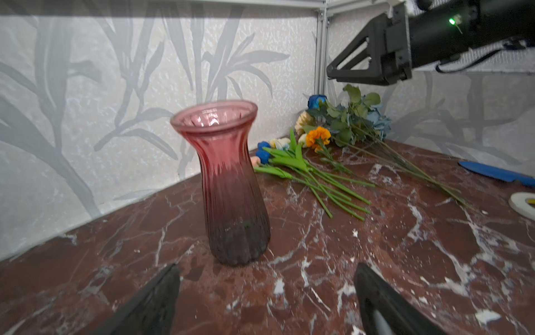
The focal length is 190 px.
With 34 centimeters more along my pointing direction, would I still be short of the vase near <231, 185>? -> No
Looking at this frame, should the TCP go left to align with the vase near <231, 185>? -> Yes
